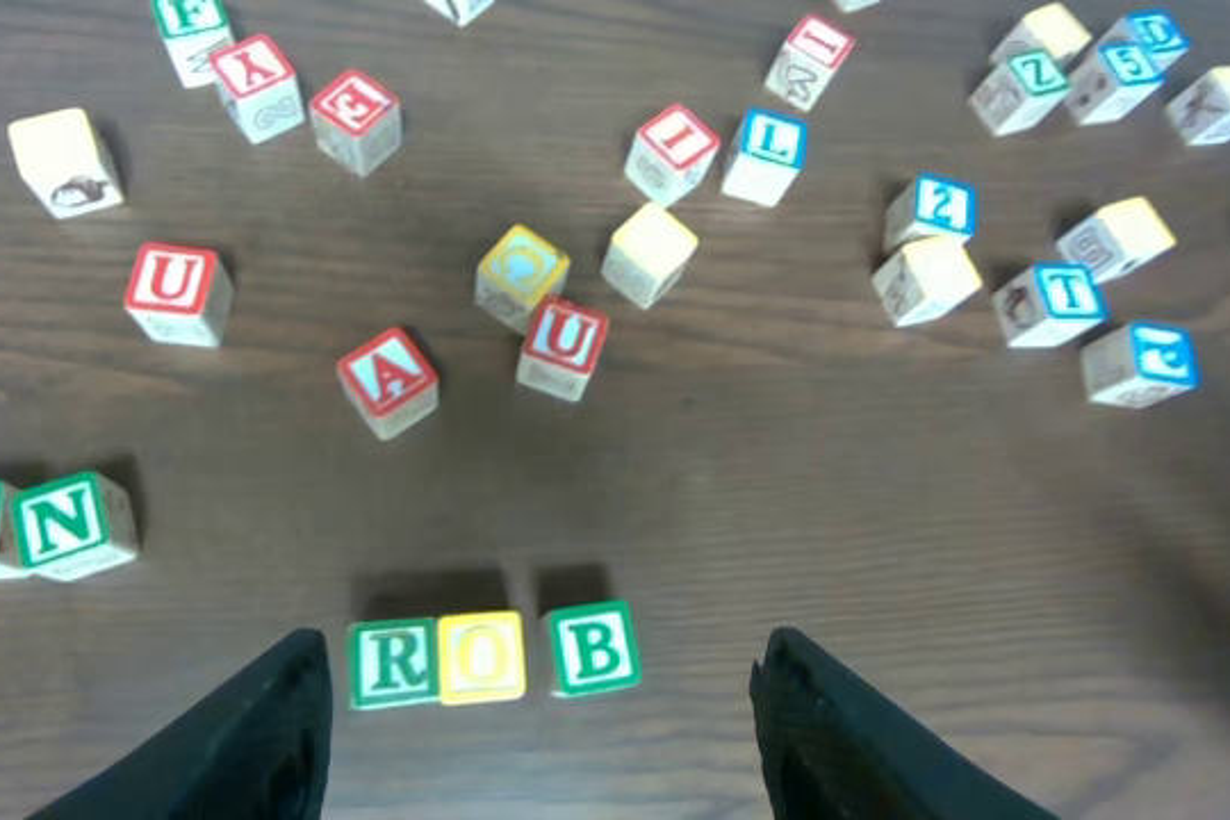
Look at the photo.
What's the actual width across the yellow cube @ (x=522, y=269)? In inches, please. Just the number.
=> 1.2
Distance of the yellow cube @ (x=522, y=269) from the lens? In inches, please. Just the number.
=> 12.4
